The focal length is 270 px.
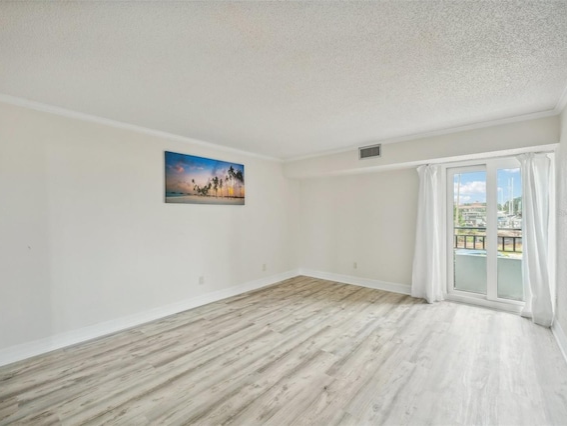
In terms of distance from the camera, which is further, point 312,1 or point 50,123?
point 50,123

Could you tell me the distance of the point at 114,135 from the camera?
314 cm

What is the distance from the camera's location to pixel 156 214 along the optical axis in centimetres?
352

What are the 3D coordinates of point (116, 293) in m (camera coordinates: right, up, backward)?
(-2.02, -0.97, -3.12)

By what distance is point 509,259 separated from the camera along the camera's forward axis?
12.8 feet

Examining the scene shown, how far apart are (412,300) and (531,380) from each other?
196 cm

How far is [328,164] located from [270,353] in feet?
10.8

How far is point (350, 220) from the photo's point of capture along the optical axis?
5276mm

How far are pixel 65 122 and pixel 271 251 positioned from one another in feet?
12.1

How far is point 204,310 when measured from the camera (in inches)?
149

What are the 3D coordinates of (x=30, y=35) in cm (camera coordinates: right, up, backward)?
(-158, 110, -159)

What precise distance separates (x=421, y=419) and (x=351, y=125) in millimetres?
2960

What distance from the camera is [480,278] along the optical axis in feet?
13.5

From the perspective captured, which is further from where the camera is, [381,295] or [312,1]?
[381,295]

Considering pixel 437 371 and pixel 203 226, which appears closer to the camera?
pixel 437 371

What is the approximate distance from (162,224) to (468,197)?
4581mm

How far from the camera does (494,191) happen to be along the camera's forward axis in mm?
3986

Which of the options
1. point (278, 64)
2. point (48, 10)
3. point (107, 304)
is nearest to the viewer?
point (48, 10)

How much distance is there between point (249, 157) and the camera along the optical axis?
4.85 meters

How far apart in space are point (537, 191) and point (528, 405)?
259 cm

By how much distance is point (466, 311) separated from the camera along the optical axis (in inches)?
150

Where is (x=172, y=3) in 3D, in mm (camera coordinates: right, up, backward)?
(-594, 1109, -1386)

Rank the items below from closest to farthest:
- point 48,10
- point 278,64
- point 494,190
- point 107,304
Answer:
point 48,10
point 278,64
point 107,304
point 494,190
